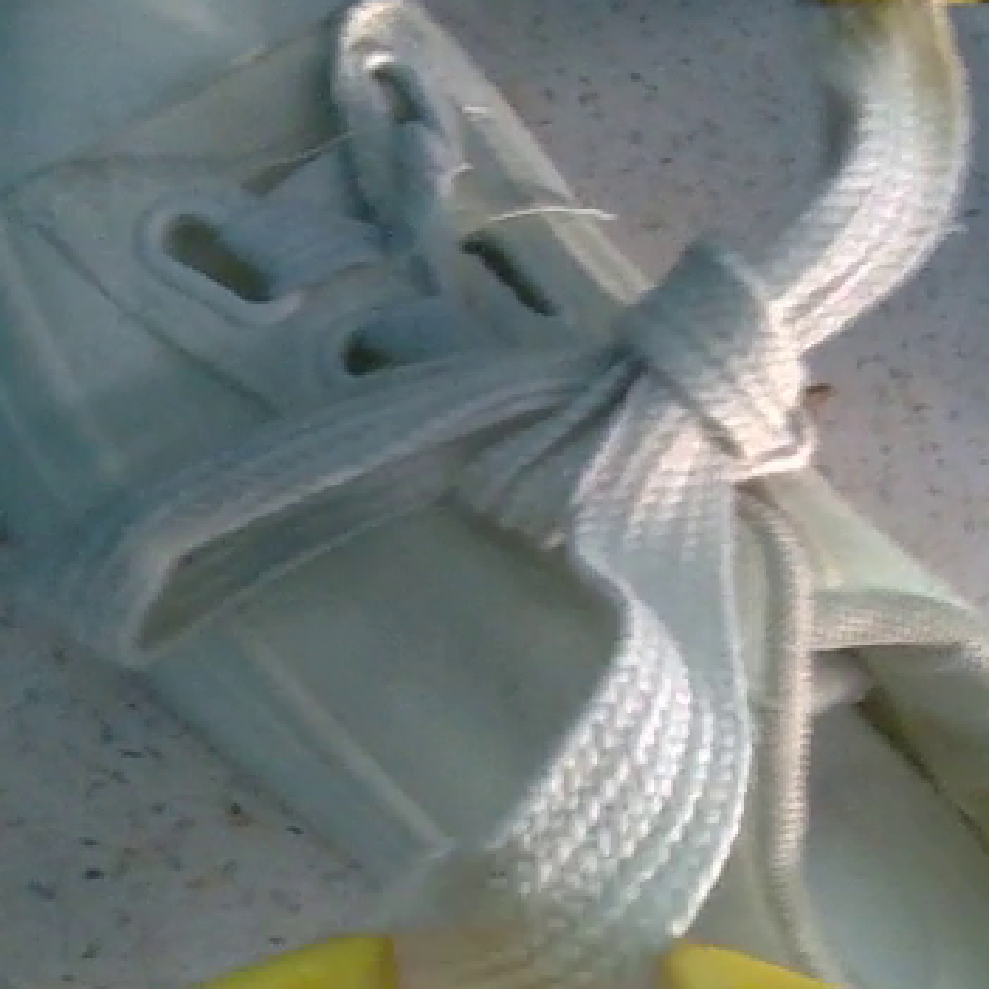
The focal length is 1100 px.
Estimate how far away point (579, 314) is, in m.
0.145
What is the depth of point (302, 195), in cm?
14.8
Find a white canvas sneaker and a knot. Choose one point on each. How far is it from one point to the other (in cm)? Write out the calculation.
White canvas sneaker: pixel (440, 502), depth ≈ 12.6 cm
Knot: pixel (705, 331), depth ≈ 10.6 cm
Offset in the image plane ≈ 3.1 cm
Depth offset = 12.6 - 10.6 = 2.0 cm
Distance = sqrt(offset in the image plane^2 + depth offset^2) = sqrt(3.1^2 + 2.0^2) = 3.7 cm
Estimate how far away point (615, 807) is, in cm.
9.2
